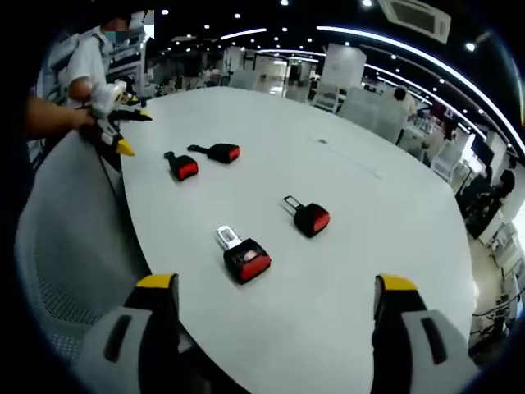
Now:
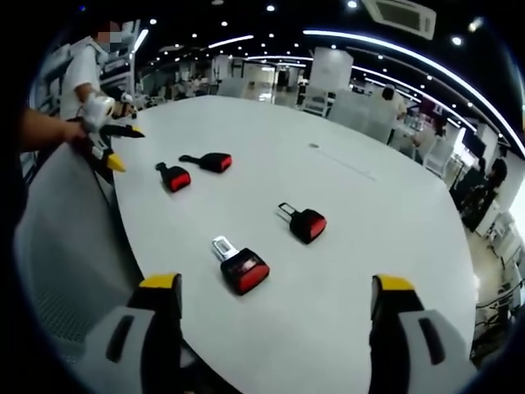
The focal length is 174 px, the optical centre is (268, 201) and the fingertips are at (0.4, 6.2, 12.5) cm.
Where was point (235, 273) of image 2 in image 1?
[238, 262]
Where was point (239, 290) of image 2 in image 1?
[241, 279]
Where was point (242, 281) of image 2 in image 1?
[244, 270]
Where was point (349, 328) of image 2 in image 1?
[349, 326]
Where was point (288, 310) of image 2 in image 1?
[287, 303]
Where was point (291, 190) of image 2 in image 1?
[297, 183]
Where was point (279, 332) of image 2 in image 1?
[277, 324]
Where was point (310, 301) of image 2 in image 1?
[310, 295]
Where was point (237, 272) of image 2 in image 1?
[239, 261]
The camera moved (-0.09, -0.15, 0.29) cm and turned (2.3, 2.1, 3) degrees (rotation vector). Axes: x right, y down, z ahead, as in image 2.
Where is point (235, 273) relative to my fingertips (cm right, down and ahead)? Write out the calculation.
In image 1: (238, 262)
Lens distortion: small
With the camera's turn undone = (238, 262) rotated by (-2.3, -2.1, -3) degrees = (234, 272)
Parallax in x = 234 - 235 = -1 px, too small to triangulate
Depth by eye ≈ 19.0 cm
Right of the camera ≈ -3.8 cm
Down from the camera ≈ 8.5 cm
Offset = (right, down, depth) - fingertips = (-3.8, 8.5, 19.0) - (0.4, 6.2, 12.5) = (-4.2, 2.3, 6.5) cm
Between the fingers? no
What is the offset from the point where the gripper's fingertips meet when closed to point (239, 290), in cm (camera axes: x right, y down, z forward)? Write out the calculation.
In image 1: (241, 279)
Lens distortion: small
With the camera's turn undone = (241, 279) rotated by (-2.3, -2.1, -3) degrees = (238, 290)
Parallax in x = 238 - 239 = -1 px, too small to triangulate
Depth by eye ≈ 18.5 cm
Right of the camera ≈ -3.3 cm
Down from the camera ≈ 10.6 cm
Offset = (right, down, depth) - fingertips = (-3.3, 10.6, 18.5) - (0.4, 6.2, 12.5) = (-3.7, 4.4, 6.0) cm
Between the fingers? no
